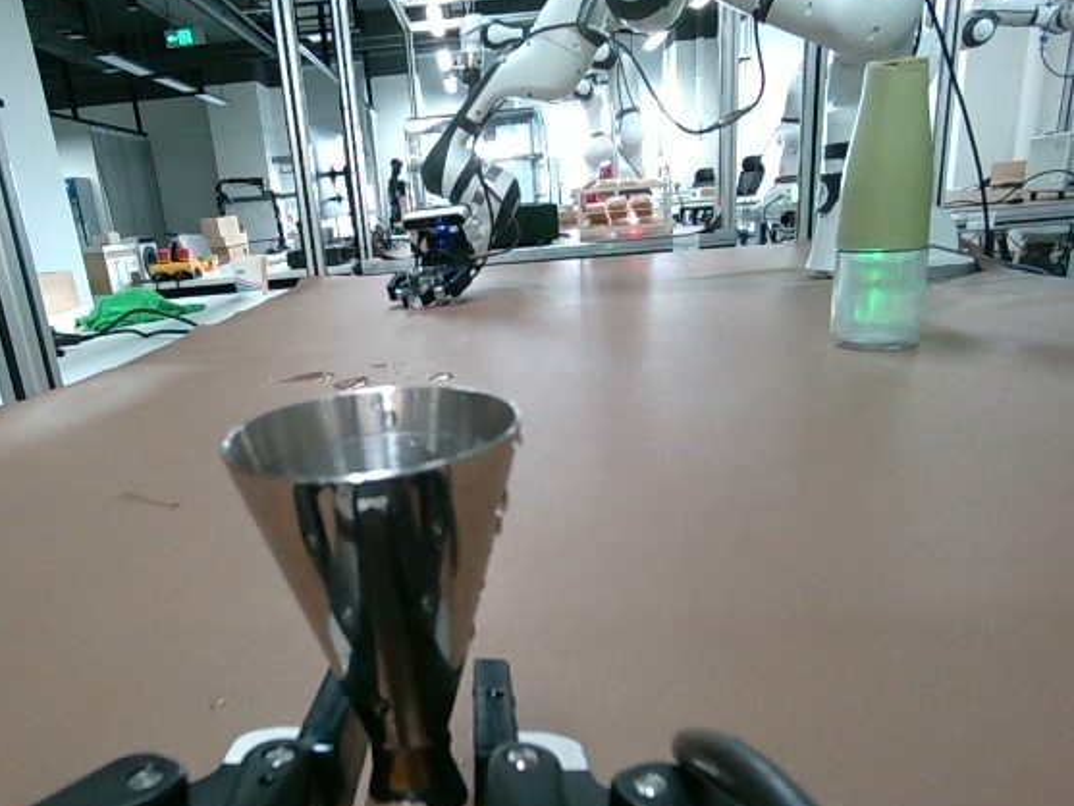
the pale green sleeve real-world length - 0.146m
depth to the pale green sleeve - 0.610m
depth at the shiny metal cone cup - 0.099m
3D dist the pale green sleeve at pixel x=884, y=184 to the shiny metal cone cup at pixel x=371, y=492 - 0.662m
